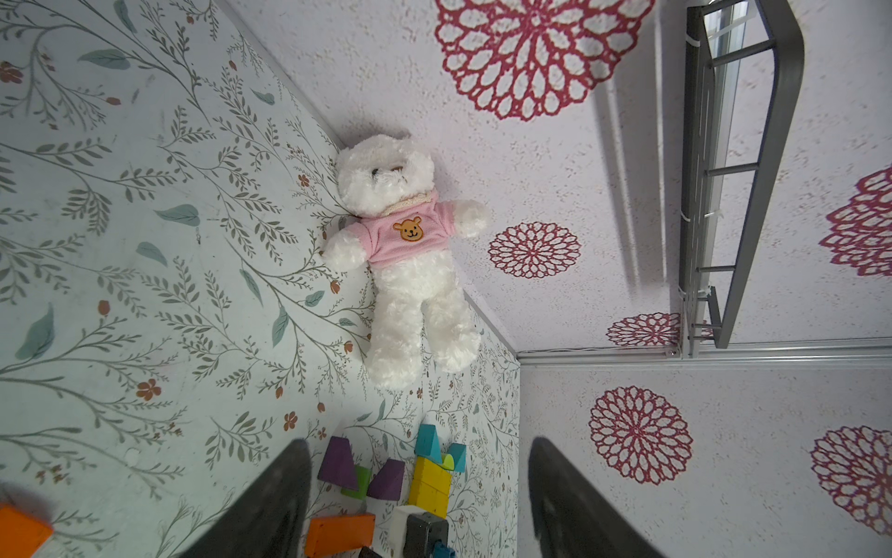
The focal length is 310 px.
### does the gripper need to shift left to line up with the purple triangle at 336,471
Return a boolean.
true

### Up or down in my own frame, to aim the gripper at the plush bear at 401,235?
down

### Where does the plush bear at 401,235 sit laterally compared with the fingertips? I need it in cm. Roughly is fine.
left by 3 centimeters

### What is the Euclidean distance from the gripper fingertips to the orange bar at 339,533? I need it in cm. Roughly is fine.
32 centimeters

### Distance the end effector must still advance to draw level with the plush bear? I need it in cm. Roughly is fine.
31 centimeters

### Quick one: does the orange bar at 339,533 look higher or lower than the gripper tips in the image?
lower

